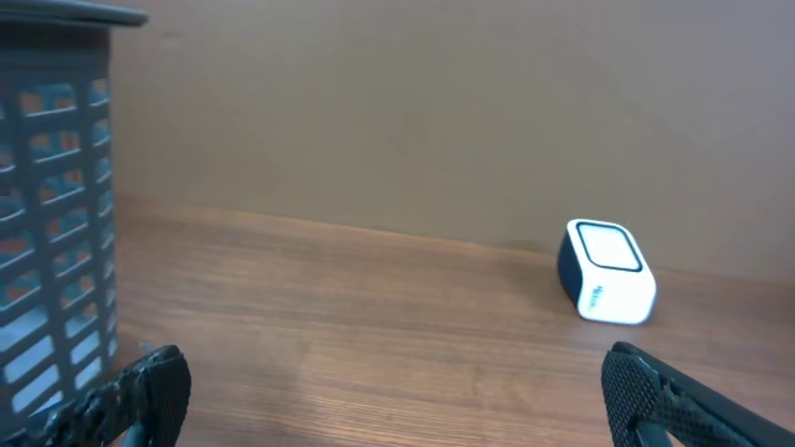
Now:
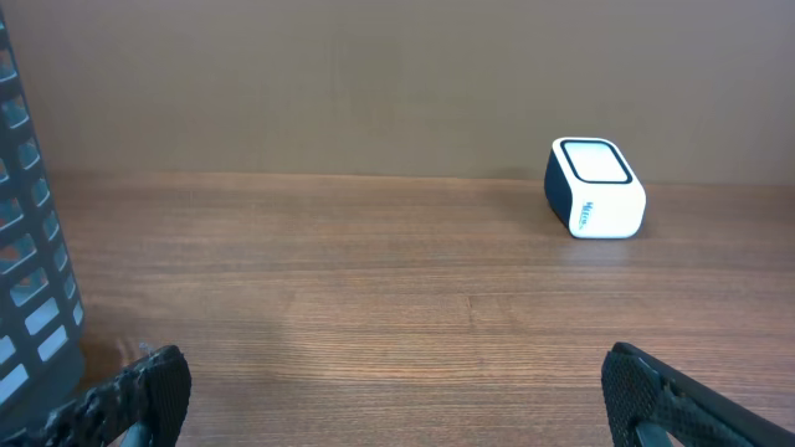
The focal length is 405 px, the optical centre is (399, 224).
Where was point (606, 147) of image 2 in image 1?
[620, 232]
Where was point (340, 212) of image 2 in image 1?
[359, 267]
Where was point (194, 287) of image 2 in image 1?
[215, 327]
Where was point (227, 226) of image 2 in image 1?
[251, 268]
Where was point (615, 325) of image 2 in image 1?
hidden
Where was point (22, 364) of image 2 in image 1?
[61, 391]
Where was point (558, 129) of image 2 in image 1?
[574, 209]
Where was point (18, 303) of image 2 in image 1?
[70, 335]
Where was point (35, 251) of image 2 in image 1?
[93, 288]
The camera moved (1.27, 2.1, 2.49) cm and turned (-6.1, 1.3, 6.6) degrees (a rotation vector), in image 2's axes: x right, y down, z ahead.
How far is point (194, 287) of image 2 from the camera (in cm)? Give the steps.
Match in image 1: (215, 327)
Lens distortion: small
Corrected for the turn = (215, 327) rotated by (6.1, -1.3, -6.6) degrees = (219, 304)
Parallax in x = 219 - 194 = 25 px
Pixels from centre = 219 - 399 = -180 px
Depth = (focal length * move right - pixels from centre * move ahead) / parallax = (405 * 1.27 - (-180) * 2.49) / 25 = (514.35 - (-448.2)) / 25 = 962.55 / 25 = 38.5 cm
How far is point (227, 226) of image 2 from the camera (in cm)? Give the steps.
Match in image 1: (251, 268)
Lens distortion: small
Corrected for the turn = (251, 268) rotated by (6.1, -1.3, -6.6) degrees = (245, 242)
Parallax in x = 245 - 227 = 18 px
Pixels from centre = 245 - 399 = -154 px
Depth = (focal length * move right - pixels from centre * move ahead) / parallax = (405 * 1.27 - (-154) * 2.49) / 18 = (514.35 - (-383.46)) / 18 = 897.81 / 18 = 49.9 cm
